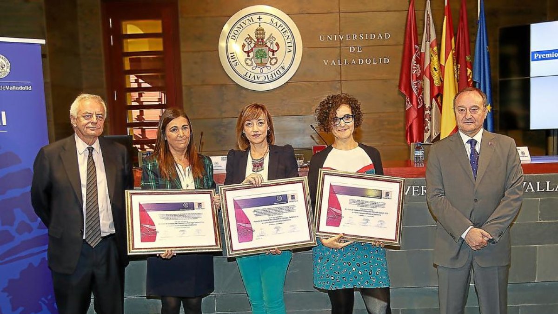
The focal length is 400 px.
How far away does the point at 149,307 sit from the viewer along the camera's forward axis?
289 centimetres

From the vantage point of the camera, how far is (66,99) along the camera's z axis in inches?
183

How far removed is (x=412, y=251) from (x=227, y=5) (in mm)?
3536

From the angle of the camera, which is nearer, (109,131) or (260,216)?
(260,216)

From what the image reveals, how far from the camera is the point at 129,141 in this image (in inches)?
108

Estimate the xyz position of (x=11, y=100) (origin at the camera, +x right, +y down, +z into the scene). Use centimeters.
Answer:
(-168, -35, 253)

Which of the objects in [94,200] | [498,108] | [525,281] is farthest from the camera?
[498,108]

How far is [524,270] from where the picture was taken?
2.81 m

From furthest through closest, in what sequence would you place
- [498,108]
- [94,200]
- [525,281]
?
1. [498,108]
2. [525,281]
3. [94,200]

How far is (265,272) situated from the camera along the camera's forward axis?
2092 mm

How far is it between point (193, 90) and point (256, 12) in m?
1.20

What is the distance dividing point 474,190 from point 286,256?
1.03m

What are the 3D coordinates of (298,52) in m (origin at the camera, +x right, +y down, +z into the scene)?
(0.23, -1.25, 4.83)

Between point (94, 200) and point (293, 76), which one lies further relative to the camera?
point (293, 76)

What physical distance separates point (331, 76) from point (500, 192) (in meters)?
3.13

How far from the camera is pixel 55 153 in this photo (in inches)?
80.6

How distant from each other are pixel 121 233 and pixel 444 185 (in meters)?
1.71

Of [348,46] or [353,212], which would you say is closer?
[353,212]

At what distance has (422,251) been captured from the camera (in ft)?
9.25

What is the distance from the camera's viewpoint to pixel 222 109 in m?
4.96

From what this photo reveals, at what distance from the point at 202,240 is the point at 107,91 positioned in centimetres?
365

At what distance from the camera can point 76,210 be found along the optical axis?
201 centimetres

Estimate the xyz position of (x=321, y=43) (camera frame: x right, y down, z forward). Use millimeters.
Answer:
(507, -1373, 4859)
